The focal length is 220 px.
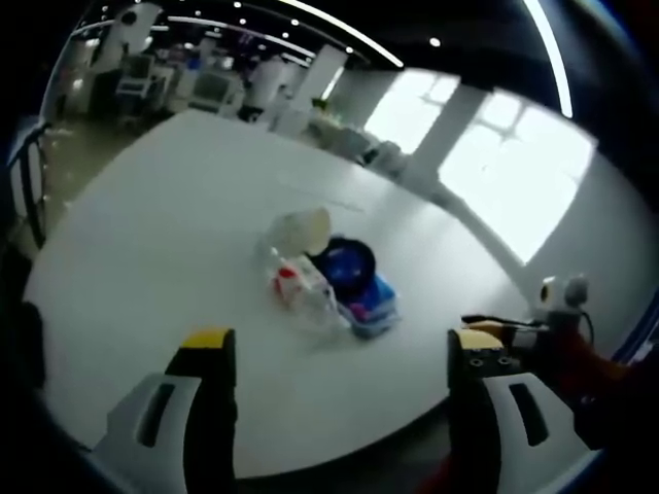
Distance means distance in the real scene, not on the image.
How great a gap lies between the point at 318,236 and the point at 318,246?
0.016 meters

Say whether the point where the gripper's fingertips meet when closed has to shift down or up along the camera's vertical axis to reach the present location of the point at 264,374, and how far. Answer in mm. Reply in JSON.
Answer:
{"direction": "down", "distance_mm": 90}

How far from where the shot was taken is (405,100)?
324.4 centimetres

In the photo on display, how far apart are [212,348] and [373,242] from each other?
1.678ft

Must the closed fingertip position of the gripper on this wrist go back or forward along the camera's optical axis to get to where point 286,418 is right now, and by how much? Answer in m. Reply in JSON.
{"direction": "forward", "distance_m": 0.038}

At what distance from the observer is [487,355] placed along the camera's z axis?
0.070 meters

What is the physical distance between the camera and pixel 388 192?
1.114 m

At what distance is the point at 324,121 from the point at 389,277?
3.121 m

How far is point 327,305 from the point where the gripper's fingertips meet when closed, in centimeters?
15.5

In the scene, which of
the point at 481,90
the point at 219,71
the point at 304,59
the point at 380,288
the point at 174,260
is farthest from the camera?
the point at 304,59

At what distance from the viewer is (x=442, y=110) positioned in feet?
8.444

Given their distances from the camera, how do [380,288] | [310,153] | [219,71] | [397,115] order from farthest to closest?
[397,115] → [219,71] → [310,153] → [380,288]

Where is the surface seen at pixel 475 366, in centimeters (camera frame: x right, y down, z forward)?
(5.6, 5.1, 6.6)

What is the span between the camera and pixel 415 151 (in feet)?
9.841

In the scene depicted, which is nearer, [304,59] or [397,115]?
[397,115]

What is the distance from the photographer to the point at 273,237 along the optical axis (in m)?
0.334

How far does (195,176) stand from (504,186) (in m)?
2.745

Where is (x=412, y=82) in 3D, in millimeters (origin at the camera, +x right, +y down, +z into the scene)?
(1376, -2946, 3095)

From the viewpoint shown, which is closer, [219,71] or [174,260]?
[174,260]

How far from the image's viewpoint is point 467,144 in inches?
89.99

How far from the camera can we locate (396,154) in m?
2.486

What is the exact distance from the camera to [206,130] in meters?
0.606

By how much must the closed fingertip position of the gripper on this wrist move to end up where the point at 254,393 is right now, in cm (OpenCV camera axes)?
(-8.1, 10.2, 4.5)

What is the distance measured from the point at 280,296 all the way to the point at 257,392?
139 mm

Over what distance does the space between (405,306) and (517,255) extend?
2251mm

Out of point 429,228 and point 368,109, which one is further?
point 368,109

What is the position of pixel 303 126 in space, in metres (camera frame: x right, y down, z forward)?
(-0.503, -1.677, 2.830)
